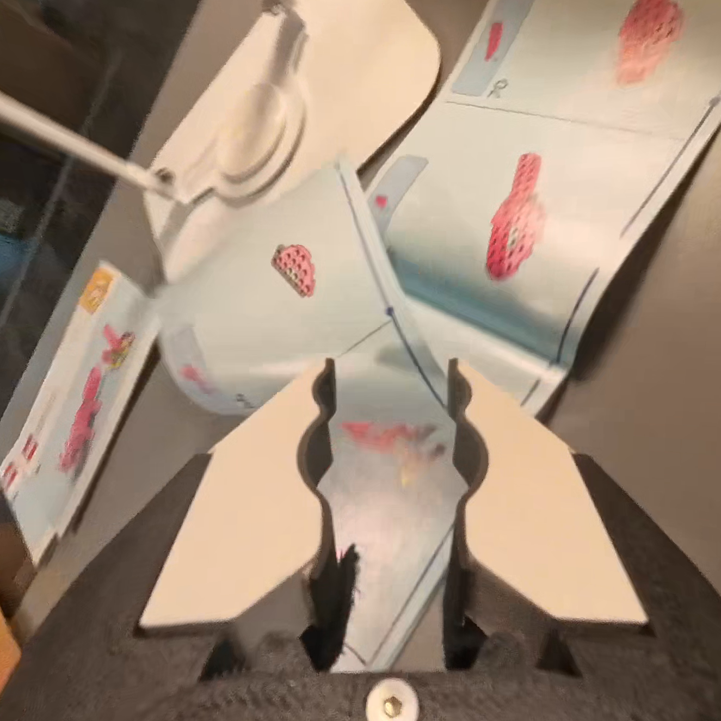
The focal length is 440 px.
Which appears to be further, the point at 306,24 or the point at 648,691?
the point at 306,24

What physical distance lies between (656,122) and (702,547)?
155mm

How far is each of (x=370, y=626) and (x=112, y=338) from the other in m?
0.298

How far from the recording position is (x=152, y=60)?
2.063m

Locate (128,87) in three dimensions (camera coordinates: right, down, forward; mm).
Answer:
(-978, -1145, 2144)

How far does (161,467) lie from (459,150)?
26.4 centimetres

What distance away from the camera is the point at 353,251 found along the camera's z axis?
0.533ft

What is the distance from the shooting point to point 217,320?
0.204 meters

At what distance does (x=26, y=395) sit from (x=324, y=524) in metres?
0.485

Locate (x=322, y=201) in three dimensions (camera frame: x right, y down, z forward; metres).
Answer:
(-0.013, -0.060, 0.180)

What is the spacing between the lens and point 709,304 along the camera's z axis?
0.476 ft

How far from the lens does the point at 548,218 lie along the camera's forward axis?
0.171 metres

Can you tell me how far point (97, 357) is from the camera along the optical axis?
0.376 m

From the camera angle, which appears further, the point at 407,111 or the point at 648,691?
the point at 407,111

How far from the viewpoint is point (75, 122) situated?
2320 millimetres

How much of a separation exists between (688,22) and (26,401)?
0.542 meters

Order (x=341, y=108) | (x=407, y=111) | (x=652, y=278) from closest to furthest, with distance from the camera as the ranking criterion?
(x=652, y=278), (x=407, y=111), (x=341, y=108)

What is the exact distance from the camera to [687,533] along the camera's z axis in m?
0.131

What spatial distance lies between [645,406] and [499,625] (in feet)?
0.392

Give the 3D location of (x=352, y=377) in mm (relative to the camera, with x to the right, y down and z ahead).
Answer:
(-2, 8, 167)

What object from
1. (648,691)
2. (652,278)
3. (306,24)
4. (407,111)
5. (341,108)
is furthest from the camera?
(306,24)

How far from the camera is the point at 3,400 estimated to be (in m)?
2.335
